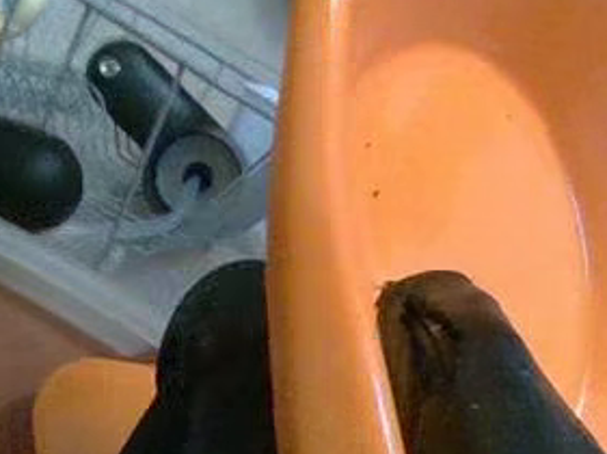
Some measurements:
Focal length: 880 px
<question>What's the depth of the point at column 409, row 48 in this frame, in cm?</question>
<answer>13.1</answer>
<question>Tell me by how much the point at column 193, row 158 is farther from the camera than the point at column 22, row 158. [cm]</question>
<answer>16.6</answer>
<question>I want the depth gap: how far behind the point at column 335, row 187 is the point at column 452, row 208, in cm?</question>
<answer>7.8</answer>
